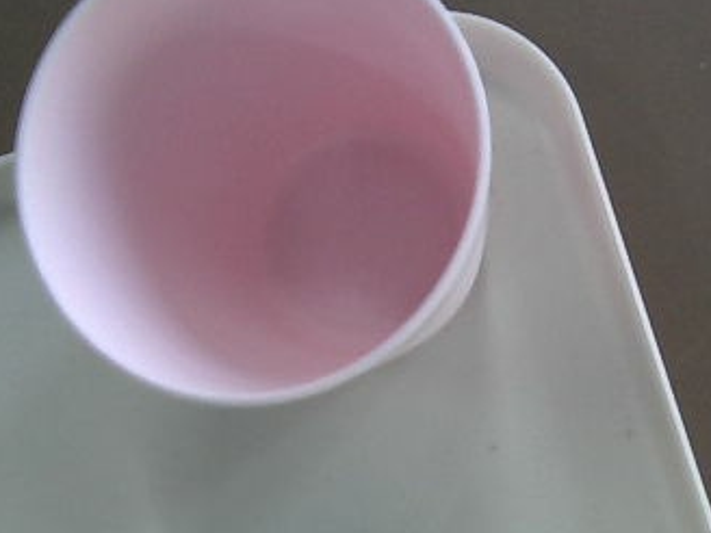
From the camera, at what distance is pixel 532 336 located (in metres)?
0.230

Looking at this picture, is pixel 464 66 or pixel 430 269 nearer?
pixel 464 66

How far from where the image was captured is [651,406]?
0.222 metres

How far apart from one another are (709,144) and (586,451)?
3.03 inches

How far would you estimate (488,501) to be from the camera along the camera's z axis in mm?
227

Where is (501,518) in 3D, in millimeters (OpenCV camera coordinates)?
(34, 58, 226)

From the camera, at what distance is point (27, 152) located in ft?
0.542

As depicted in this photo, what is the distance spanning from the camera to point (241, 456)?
0.242 m

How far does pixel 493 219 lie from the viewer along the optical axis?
234mm

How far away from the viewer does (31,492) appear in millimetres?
253

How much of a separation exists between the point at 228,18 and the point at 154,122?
0.024m

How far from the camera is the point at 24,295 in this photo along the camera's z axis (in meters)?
0.259

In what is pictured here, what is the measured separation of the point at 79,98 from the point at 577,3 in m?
0.122

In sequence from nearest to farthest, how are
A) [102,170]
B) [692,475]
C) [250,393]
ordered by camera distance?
[250,393], [102,170], [692,475]

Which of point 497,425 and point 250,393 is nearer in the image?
point 250,393

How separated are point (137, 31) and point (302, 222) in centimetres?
7.6

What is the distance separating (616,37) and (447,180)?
0.053 m

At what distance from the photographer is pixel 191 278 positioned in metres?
0.211

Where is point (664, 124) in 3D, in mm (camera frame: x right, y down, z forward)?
(72, -33, 230)

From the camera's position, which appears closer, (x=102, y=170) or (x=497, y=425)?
(x=102, y=170)

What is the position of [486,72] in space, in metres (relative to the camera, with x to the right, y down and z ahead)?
(0.031, -0.045, 0.235)

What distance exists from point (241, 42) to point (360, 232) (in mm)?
62

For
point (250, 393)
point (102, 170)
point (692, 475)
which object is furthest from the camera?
point (692, 475)
